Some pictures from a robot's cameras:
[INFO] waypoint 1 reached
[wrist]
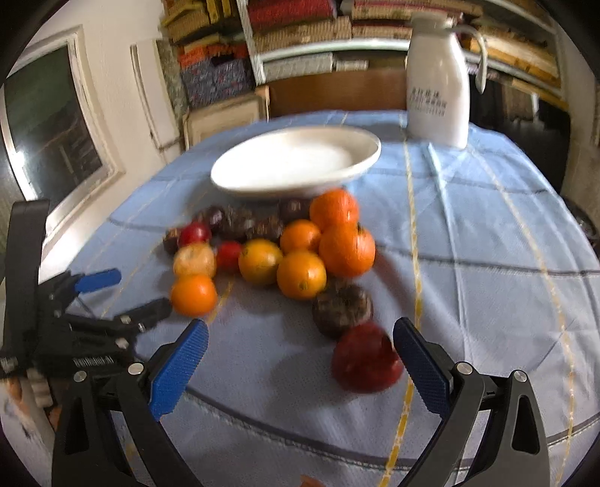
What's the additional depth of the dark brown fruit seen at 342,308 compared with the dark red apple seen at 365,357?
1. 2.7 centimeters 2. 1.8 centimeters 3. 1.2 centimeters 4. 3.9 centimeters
4. 3.9 centimeters

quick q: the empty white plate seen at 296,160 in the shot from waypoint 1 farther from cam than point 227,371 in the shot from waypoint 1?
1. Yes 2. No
1. Yes

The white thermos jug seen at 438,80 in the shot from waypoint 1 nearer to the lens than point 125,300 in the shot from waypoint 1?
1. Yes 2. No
2. No

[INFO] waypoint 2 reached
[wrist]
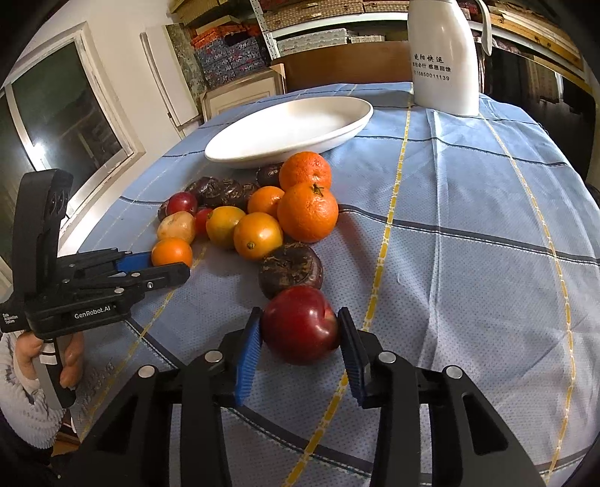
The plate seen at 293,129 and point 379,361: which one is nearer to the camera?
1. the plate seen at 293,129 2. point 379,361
2. point 379,361

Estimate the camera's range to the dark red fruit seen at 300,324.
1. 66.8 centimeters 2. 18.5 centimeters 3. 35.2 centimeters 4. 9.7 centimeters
4. 9.7 centimeters

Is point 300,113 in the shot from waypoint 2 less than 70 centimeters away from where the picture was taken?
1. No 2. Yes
2. Yes

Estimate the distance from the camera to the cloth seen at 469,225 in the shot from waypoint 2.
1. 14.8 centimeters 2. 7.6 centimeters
1. 14.8 centimeters

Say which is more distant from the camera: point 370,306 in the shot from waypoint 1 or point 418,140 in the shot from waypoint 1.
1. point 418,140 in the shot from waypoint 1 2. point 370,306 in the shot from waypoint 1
1. point 418,140 in the shot from waypoint 1

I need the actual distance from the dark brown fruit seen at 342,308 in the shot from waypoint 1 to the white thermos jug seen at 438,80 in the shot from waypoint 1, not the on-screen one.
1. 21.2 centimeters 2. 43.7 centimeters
2. 43.7 centimeters

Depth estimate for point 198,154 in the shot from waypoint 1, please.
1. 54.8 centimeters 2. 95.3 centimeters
1. 54.8 centimeters

